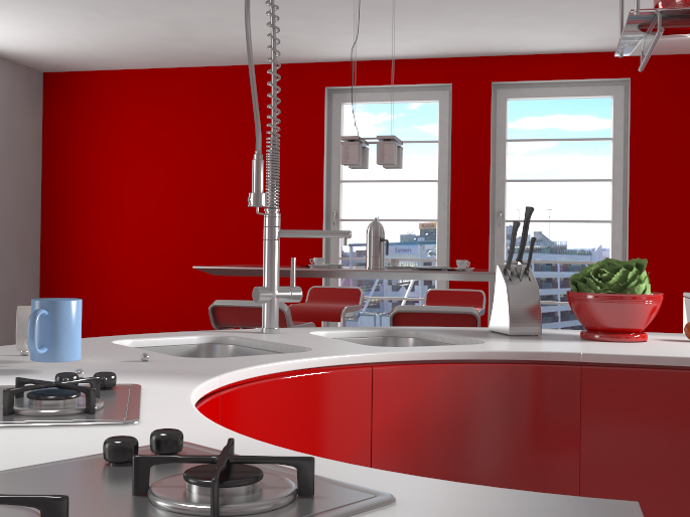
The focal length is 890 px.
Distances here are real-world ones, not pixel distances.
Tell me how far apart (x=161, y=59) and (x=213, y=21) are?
133 cm

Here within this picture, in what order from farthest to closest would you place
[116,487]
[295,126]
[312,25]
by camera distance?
[295,126] → [312,25] → [116,487]

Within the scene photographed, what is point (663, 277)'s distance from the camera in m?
6.52

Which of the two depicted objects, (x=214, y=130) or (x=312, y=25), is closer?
(x=312, y=25)

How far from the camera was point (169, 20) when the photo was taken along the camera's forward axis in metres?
5.85

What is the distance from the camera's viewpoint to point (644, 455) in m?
1.88

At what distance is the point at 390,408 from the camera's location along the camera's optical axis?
1849 millimetres

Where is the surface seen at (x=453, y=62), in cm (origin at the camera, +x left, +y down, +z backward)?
(-83, -150, -685)

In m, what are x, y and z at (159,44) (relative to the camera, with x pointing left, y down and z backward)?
(1.36, -1.58, -6.53)

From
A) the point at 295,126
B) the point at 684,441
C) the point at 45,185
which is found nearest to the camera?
the point at 684,441

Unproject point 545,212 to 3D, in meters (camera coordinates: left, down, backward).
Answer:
(-1.52, -0.35, -6.82)

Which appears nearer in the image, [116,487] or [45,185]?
[116,487]

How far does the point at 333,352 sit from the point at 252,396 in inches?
11.4

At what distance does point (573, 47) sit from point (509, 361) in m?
5.05

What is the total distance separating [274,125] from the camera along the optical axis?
223 centimetres

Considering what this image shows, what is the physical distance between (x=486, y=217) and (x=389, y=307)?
1.04 m

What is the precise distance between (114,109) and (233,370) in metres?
6.37

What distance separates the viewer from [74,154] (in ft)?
24.8

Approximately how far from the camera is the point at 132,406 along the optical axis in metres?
1.12

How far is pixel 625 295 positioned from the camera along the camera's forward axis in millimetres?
2106

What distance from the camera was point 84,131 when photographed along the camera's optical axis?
753 cm

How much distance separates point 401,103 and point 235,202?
156cm

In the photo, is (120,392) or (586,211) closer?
(120,392)
